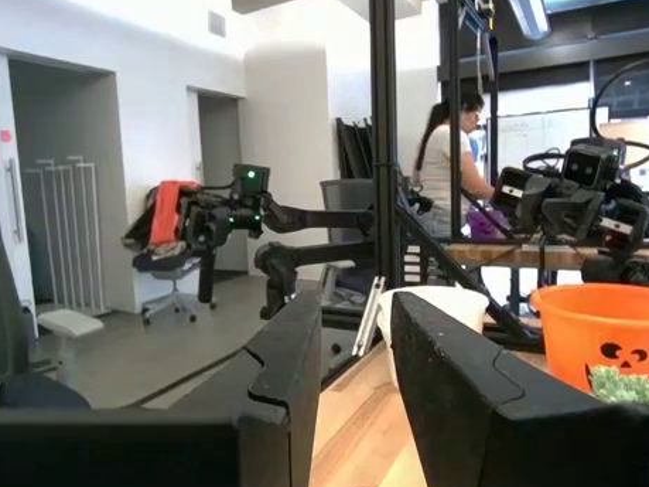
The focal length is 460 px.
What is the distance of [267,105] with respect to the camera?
206.02 inches

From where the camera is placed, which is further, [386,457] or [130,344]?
[130,344]

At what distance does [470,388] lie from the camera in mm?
64

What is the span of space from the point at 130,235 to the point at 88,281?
0.695m

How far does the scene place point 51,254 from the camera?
4.657 meters

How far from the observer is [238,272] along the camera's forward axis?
6.081 meters

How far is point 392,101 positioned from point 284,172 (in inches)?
178.39

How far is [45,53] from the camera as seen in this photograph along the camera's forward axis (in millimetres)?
3614

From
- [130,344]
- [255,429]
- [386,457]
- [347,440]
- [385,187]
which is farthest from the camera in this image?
[130,344]

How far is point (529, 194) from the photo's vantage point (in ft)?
1.895

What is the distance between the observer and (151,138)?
4.472 meters

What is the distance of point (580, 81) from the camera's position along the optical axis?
438.9cm

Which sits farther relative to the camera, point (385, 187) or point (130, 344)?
point (130, 344)

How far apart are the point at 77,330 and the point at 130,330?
2.849 metres

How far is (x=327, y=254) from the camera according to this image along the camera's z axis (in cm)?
92.7

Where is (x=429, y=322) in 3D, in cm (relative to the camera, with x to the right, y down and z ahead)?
(2.0, 1.5, 8.7)

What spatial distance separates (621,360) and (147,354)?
3.451m

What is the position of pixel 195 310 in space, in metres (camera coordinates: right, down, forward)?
(-1.274, 0.661, 4.561)

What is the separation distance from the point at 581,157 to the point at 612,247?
0.389 feet

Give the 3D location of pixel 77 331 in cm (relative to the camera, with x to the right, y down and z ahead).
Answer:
(-75.5, 26.9, 140.1)

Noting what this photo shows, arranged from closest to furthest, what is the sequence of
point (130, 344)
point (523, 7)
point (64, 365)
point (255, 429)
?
point (255, 429), point (64, 365), point (130, 344), point (523, 7)

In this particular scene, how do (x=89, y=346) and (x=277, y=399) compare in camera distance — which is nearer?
(x=277, y=399)

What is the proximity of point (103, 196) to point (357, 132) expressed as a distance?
281.2 centimetres
